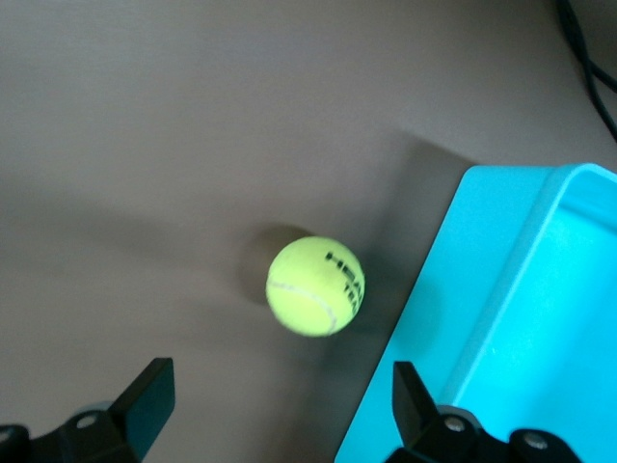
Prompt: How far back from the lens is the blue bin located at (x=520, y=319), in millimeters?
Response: 362 millimeters

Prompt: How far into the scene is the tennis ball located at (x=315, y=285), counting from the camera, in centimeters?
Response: 22.8 centimeters

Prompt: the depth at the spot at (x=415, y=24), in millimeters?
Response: 266 millimeters

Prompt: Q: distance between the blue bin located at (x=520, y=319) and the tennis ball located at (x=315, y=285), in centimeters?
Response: 24.8 centimeters

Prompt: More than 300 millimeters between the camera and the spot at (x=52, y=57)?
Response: no

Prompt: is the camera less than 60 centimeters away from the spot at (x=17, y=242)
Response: yes

